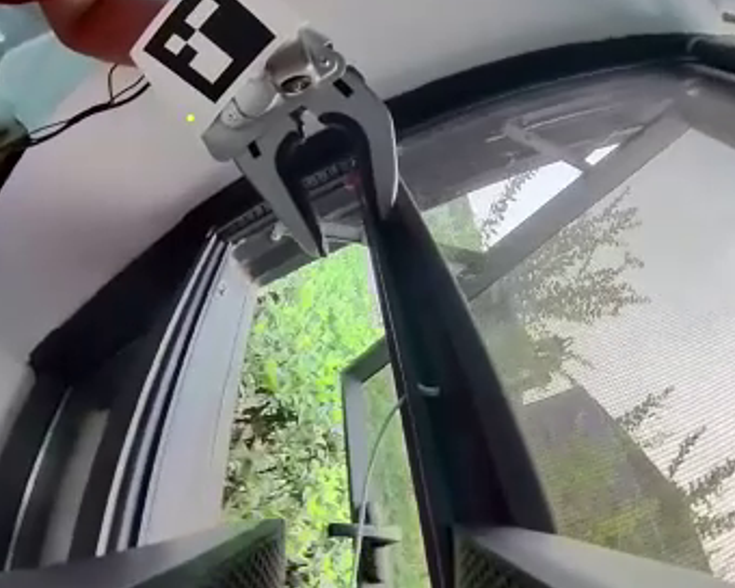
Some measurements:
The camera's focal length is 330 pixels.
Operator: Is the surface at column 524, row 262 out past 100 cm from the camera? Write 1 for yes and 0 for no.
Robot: 0
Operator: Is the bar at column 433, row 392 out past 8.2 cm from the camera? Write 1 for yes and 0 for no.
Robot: 1
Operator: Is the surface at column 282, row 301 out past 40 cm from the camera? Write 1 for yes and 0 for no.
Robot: 1
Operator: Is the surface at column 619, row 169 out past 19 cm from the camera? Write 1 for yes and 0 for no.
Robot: 1
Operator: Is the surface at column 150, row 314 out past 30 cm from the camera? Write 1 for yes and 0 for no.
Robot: 1
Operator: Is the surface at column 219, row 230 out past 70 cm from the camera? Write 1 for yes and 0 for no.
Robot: 0
